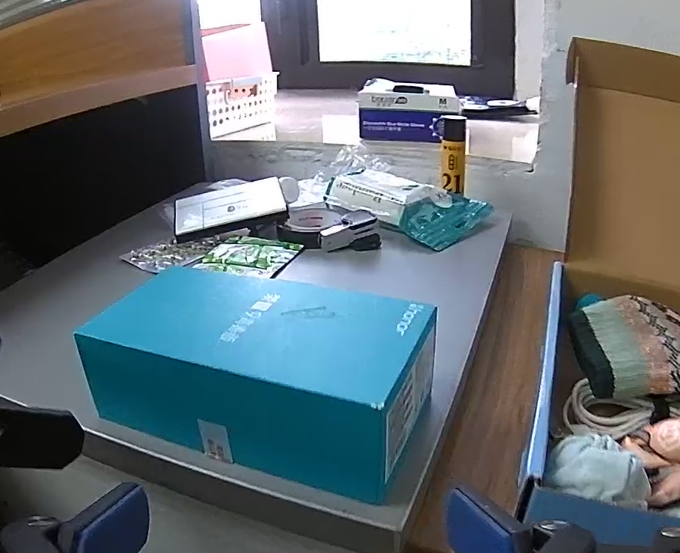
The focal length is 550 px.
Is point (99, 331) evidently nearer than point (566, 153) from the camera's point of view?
Yes

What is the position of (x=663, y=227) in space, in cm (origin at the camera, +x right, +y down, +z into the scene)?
(26.7, -4.9, 40.4)

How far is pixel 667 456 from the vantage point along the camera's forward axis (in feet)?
0.768

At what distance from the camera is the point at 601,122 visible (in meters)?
0.481

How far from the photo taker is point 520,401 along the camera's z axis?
334 millimetres

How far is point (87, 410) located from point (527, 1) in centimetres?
134.1

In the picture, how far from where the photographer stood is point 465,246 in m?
0.491

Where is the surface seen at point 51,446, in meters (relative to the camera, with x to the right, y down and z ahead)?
(-0.088, 0.050, 0.147)

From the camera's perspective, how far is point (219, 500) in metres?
0.249

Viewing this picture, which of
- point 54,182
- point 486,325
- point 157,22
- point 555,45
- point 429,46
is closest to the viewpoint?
point 486,325

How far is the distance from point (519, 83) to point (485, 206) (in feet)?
2.972

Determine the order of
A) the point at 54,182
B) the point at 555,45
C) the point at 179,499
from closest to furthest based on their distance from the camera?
the point at 179,499 → the point at 555,45 → the point at 54,182

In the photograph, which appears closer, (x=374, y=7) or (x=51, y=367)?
(x=51, y=367)

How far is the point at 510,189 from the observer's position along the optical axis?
23.77 inches

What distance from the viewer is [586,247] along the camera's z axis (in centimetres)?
40.6

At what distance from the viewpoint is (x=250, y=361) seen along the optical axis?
0.230 meters

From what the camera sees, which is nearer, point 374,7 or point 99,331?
point 99,331

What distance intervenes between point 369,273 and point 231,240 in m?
0.133

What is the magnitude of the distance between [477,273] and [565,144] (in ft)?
0.745

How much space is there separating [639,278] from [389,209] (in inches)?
9.14

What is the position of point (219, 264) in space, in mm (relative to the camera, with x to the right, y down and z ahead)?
(-97, -11, 446)

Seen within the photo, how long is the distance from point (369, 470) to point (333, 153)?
52.1 cm

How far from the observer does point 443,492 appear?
0.266 m
